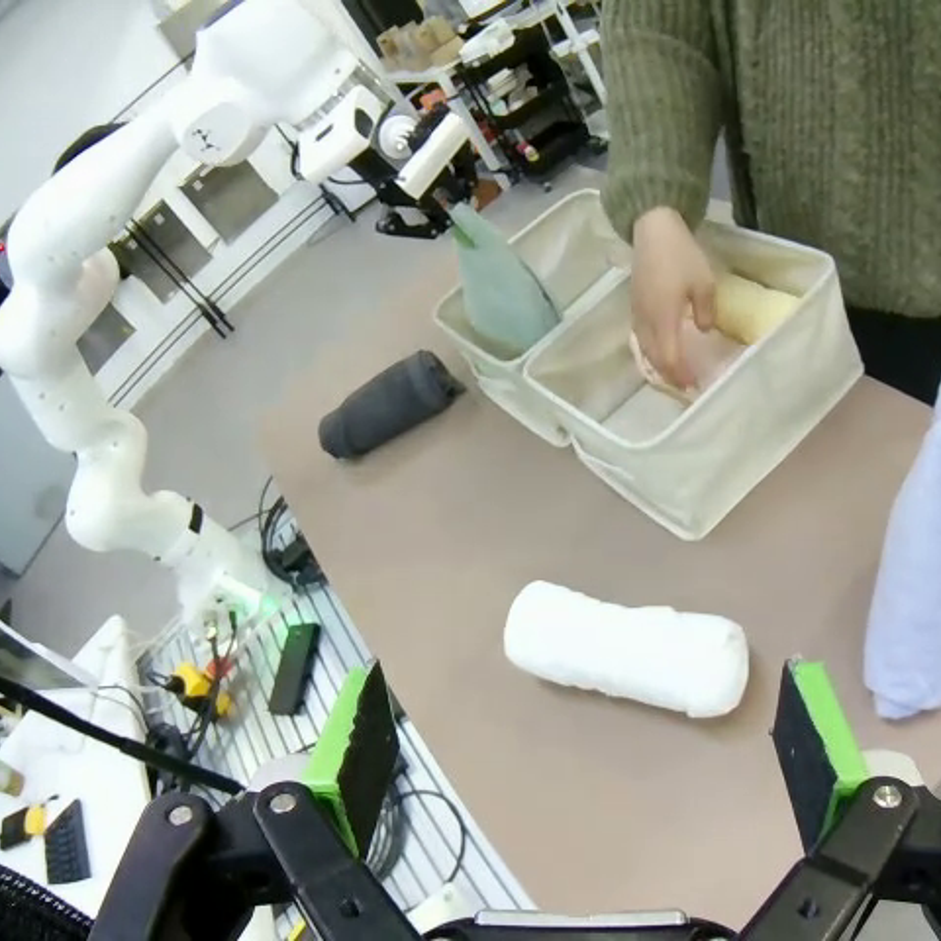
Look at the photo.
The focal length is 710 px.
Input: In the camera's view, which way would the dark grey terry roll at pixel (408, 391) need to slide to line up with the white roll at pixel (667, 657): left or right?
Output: right
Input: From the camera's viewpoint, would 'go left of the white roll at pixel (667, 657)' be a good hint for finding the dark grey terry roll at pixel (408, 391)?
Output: yes
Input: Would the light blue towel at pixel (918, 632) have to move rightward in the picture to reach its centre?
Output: no
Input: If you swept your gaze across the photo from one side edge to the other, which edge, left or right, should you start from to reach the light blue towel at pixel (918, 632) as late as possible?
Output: left
